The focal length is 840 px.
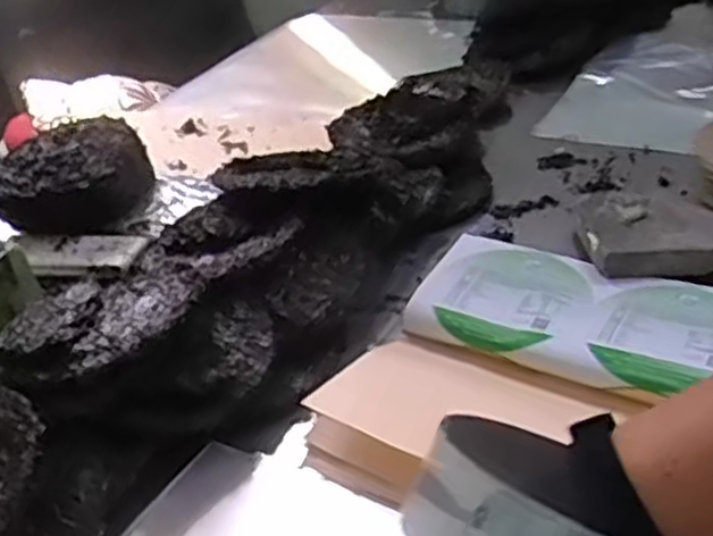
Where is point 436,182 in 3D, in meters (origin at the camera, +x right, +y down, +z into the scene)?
(0.100, -0.108, 1.062)

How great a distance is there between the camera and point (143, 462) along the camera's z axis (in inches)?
28.83

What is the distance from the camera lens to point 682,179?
3.421 ft

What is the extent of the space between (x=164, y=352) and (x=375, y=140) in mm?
513

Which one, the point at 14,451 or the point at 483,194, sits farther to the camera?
the point at 483,194

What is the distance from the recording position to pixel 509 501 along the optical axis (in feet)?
1.163

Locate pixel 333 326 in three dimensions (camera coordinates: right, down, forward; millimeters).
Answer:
(-24, 59, 855)

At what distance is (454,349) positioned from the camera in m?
0.842

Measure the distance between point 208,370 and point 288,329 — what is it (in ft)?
0.352

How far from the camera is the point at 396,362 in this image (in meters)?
0.811

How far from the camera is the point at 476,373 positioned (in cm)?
80.8

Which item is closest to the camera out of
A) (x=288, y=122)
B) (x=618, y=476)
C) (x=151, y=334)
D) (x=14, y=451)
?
(x=618, y=476)

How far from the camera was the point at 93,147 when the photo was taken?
117.3 centimetres

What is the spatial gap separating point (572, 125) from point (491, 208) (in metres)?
0.295

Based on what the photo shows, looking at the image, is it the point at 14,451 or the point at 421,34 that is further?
the point at 421,34

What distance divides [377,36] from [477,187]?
694 millimetres

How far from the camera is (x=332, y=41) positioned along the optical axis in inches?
65.70

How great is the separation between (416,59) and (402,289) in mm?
688

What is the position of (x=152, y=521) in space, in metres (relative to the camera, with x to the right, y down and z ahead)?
(-0.170, 0.212, 0.702)

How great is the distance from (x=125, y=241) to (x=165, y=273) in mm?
253

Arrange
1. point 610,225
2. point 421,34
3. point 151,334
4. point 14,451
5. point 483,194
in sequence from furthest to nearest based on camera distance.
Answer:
1. point 421,34
2. point 483,194
3. point 610,225
4. point 151,334
5. point 14,451

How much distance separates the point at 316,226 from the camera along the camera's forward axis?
3.046 feet
